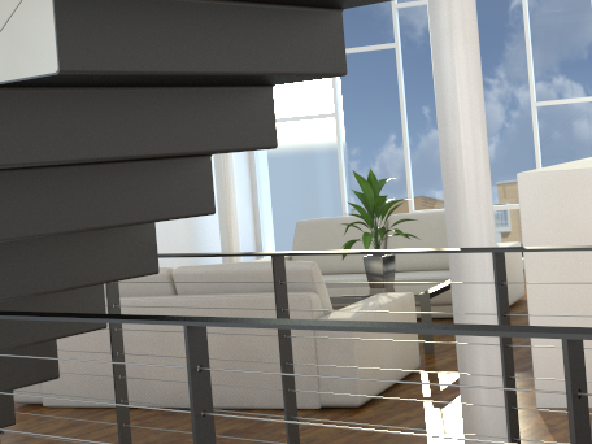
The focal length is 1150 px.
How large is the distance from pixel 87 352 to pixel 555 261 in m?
1.97

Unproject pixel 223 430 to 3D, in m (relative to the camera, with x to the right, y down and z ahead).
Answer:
(-0.26, 0.75, 4.24)

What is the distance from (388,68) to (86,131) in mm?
6550

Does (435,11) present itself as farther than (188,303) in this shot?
No

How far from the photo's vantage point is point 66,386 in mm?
4879

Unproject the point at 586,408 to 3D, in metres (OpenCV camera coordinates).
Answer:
(0.38, 0.24, 1.53)

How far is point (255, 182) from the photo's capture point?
936 cm

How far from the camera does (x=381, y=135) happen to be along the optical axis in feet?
29.4

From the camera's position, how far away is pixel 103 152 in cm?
257

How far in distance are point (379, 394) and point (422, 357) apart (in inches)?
29.8

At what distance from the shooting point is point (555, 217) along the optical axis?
408 cm

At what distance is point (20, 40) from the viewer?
6.61 m

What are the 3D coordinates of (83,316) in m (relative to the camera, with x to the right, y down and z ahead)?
(-0.39, 0.17, 2.12)

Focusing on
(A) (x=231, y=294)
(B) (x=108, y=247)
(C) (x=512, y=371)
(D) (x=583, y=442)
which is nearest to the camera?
(D) (x=583, y=442)

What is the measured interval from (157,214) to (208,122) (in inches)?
13.1

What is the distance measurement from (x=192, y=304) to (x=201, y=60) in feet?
7.39

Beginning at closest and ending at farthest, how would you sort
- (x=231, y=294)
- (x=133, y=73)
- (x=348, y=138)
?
1. (x=133, y=73)
2. (x=231, y=294)
3. (x=348, y=138)

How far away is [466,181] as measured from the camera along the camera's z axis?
3472 mm

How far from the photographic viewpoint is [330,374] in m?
4.40

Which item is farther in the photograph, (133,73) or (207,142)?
(207,142)

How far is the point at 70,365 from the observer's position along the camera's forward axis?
16.0 ft

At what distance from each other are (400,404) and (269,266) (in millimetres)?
728

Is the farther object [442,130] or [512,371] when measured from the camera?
[442,130]
